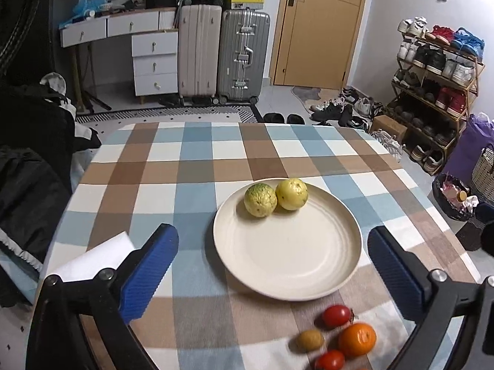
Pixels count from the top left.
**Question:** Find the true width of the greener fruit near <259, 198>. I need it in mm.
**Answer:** 42 millimeters.

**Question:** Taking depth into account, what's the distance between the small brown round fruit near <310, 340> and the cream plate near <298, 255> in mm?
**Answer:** 120 millimeters.

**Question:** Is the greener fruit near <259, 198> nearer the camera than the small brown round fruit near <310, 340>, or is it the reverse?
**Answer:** The small brown round fruit.

